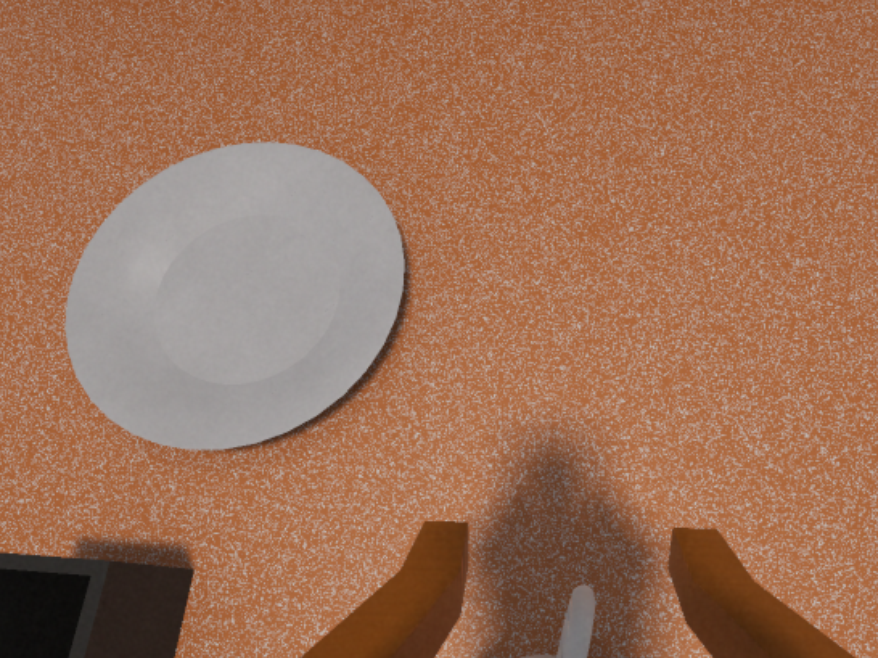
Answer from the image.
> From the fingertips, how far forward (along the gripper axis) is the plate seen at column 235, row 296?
Around 28.7 centimetres.
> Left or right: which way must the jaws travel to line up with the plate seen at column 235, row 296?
Left.
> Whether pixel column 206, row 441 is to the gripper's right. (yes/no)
No.
